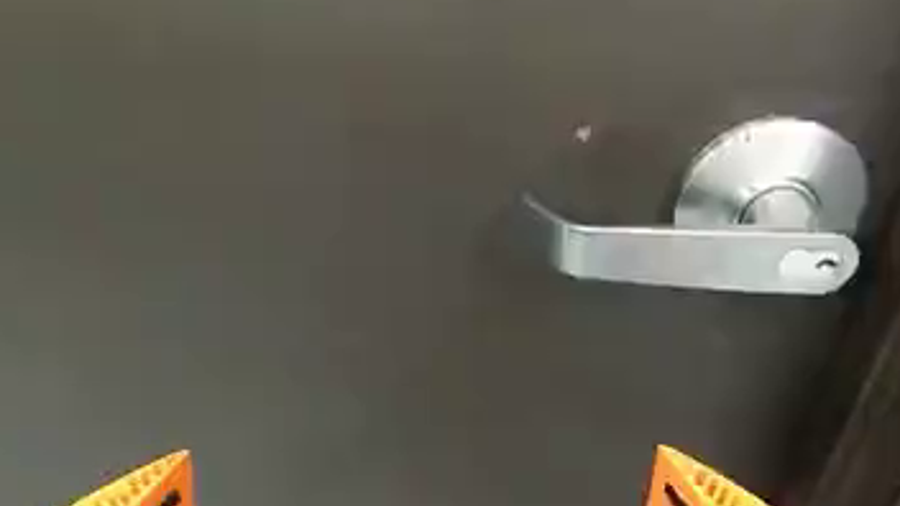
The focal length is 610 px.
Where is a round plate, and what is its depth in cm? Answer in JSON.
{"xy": [770, 154], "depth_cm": 28.2}
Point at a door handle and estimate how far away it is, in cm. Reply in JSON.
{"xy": [770, 205], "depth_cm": 28.2}
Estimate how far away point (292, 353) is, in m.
0.382
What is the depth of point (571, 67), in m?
0.285
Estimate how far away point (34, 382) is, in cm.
42.4
